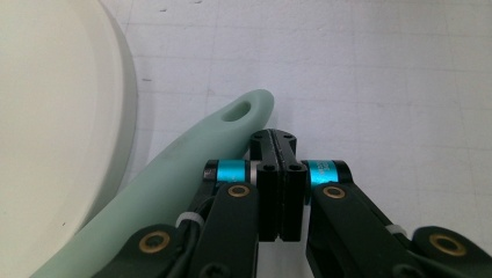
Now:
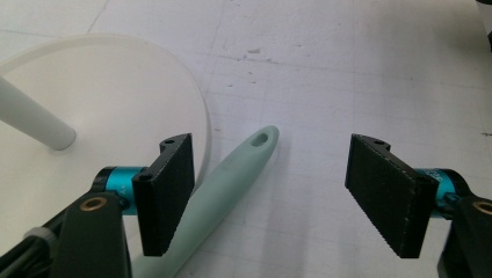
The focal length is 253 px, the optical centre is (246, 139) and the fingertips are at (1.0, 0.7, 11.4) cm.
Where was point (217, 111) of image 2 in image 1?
[145, 52]
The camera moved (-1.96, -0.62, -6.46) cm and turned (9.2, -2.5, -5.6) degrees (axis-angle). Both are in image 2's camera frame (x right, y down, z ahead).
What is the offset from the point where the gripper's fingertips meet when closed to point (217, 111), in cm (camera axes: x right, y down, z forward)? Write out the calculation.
Same point in image 1: (145, 52)
Lens distortion: small
Without the rotation = (145, 52) rotated by (-9.2, 2.5, 5.6) degrees = (168, 88)
Shift in x = 168 - 217 = -49 px
Pixels from centre = 168 - 246 = -78 px
Depth = (focal length * move right - pixels from centre * move ahead) / shift = (253 * (-1.96) - (-78) * (-6.46)) / (-49) = (-495.88 - 503.88) / (-49) = -999.76 / (-49) = 20.4 cm
Right of the camera = (x - centre x) * depth / focal length = (217 - 246) * 20.4 / 253 = -2.3 cm
Down from the camera = (y - centre y) * depth / focal length = (111 - 139) * 20.4 / 253 = -2.3 cm
From the fingertips = (right, down, depth) - fingertips = (-2.3, -2.3, 20.4) - (1.0, 0.7, 11.4) = (-3.3, -3.0, 9.0) cm
Between the fingers? no
